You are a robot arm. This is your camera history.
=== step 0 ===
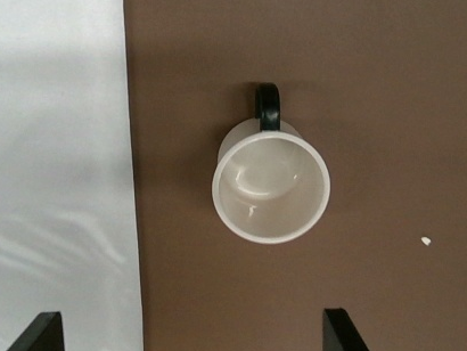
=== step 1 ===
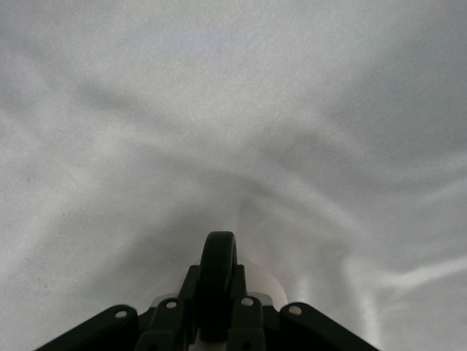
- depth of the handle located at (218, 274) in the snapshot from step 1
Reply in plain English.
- Measured from the camera, the handle located at (218, 274) in the snapshot from step 1 is 0.129m away.
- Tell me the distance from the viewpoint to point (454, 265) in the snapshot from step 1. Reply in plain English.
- The depth of point (454, 265) in the snapshot from step 1 is 0.211m.
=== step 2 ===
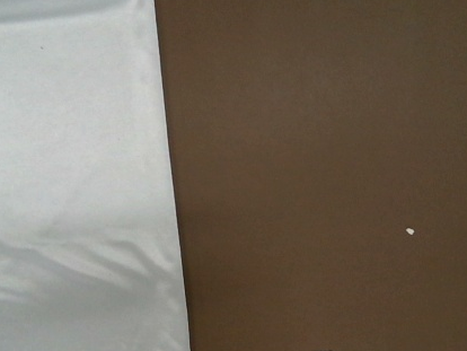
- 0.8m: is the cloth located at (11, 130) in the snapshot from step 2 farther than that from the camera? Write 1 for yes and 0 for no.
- 0
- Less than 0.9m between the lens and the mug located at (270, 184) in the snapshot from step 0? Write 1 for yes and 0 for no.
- 1
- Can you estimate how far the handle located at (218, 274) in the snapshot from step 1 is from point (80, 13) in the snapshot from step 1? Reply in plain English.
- As the crow flies, point (80, 13) in the snapshot from step 1 to the handle located at (218, 274) in the snapshot from step 1 is 0.181m.
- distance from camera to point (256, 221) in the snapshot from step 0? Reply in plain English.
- Point (256, 221) in the snapshot from step 0 appears at a camera distance of 0.410m.
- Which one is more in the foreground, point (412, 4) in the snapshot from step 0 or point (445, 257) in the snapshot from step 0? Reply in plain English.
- Checking point (412, 4) in the snapshot from step 0 against point (445, 257) in the snapshot from step 0, the one with less depth is point (412, 4) in the snapshot from step 0.
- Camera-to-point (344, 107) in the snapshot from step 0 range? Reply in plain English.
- Point (344, 107) in the snapshot from step 0 is at a depth of 0.426m.
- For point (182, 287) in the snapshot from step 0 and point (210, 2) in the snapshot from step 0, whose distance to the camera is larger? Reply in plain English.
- Of the two, point (182, 287) in the snapshot from step 0 and point (210, 2) in the snapshot from step 0, the farther is point (182, 287) in the snapshot from step 0.
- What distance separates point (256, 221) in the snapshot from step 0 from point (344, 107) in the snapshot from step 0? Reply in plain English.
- Straight-line distance, point (256, 221) in the snapshot from step 0 to point (344, 107) in the snapshot from step 0: 0.139m.
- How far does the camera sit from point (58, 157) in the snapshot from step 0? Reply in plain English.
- The camera sees point (58, 157) in the snapshot from step 0 at a depth of 0.439m.
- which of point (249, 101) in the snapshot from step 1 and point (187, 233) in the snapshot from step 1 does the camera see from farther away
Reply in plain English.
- Checking point (249, 101) in the snapshot from step 1 against point (187, 233) in the snapshot from step 1, the farther from the camera turns out to be point (187, 233) in the snapshot from step 1.
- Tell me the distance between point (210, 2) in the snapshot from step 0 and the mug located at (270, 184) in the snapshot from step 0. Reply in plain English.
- A straight line from point (210, 2) in the snapshot from step 0 to the mug located at (270, 184) in the snapshot from step 0 would be 0.183m long.
